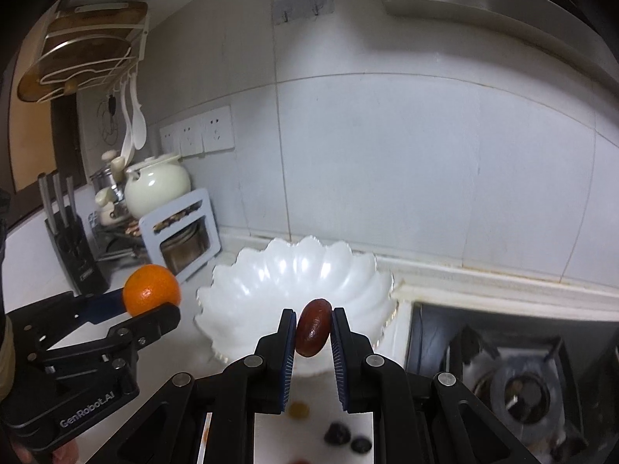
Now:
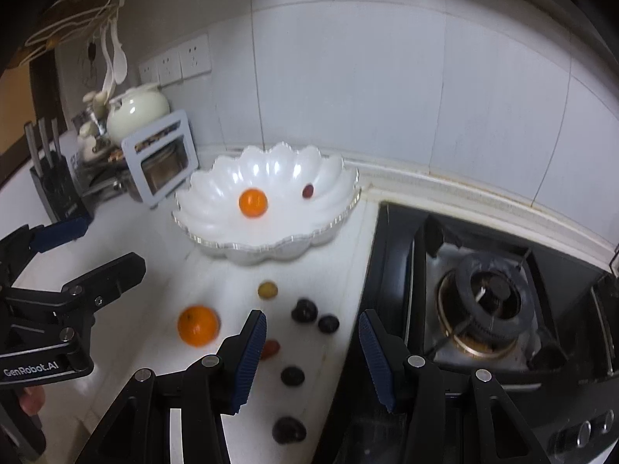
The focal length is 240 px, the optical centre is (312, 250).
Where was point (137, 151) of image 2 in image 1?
[156, 232]
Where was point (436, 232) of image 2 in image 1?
[472, 341]
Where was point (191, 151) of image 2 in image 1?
[213, 233]
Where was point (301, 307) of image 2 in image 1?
[334, 431]
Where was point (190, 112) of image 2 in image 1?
[212, 189]
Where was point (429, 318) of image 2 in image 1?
hidden
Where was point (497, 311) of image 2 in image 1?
[526, 417]
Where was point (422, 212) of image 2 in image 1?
[456, 311]
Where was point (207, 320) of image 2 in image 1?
hidden
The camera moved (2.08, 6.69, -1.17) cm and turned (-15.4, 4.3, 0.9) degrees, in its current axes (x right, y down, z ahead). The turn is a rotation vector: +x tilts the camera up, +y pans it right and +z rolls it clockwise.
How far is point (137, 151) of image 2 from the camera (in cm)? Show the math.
Same point in image 1: (156, 232)
Lens distortion: too large to triangulate
Depth ≈ 34.5 cm
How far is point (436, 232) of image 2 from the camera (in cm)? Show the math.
Same point in image 1: (472, 341)
Lens distortion: too large to triangulate
Depth ≈ 27.8 cm
